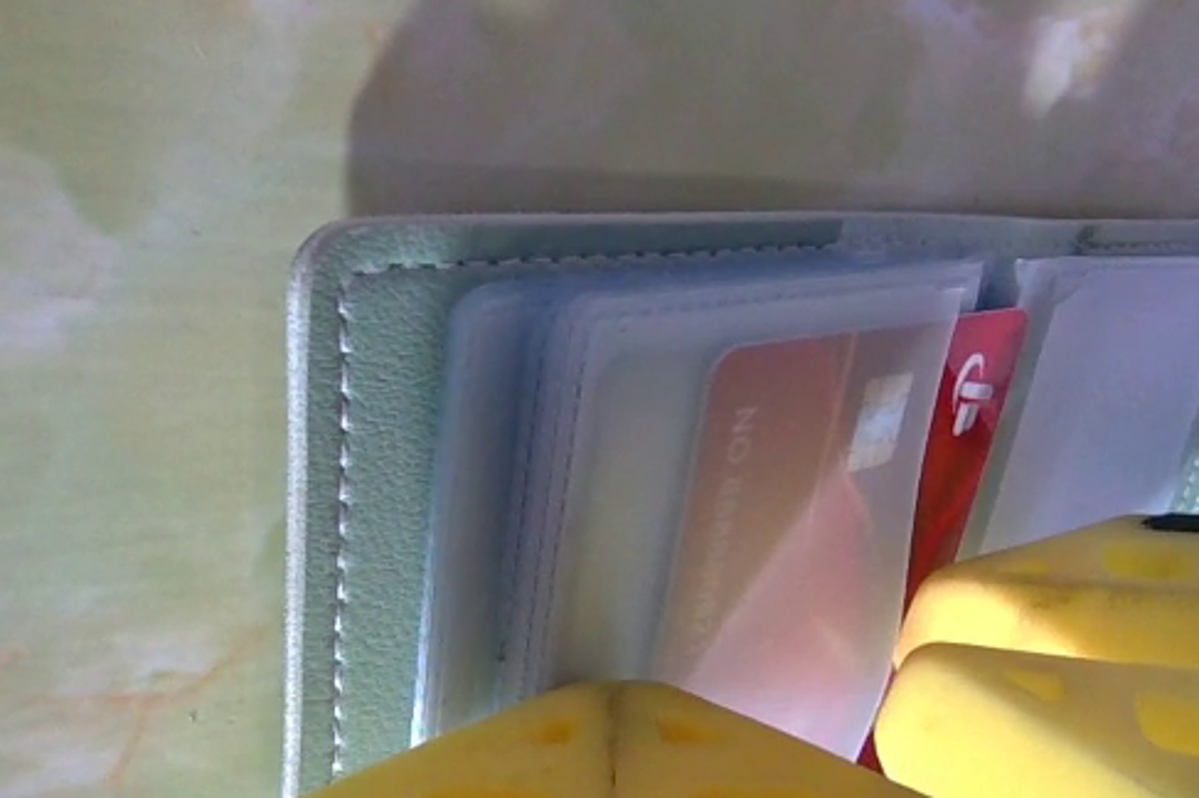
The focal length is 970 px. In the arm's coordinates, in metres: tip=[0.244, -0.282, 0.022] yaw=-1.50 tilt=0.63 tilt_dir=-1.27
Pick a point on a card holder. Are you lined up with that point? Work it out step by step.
Card holder: at (375, 284)
Where the gripper would land if it went straight down: (614, 673)
Offset right in the picture ≈ -0.020 m
Offset up in the picture ≈ 0.042 m
Picture right, in the arm's axes = (cos(yaw), sin(yaw)) = (cos(-1.50), sin(-1.50)) = (0.071, -0.997)
Picture up, in the arm's axes = (-sin(yaw), cos(yaw)) = (0.997, 0.071)
Move = offset right × picture right + offset up × picture up = -0.020 × (0.071, -0.997) + 0.042 × (0.997, 0.071) = (0.040, 0.023) m
Goal = tip + move = (0.244, -0.282) + (0.040, 0.023) = (0.284, -0.259) m
Length of the move = √(0.040² + 0.023²) = 0.046 m
Lined up (within 0.02 m)? 0.046 ≥ 0.02, so no
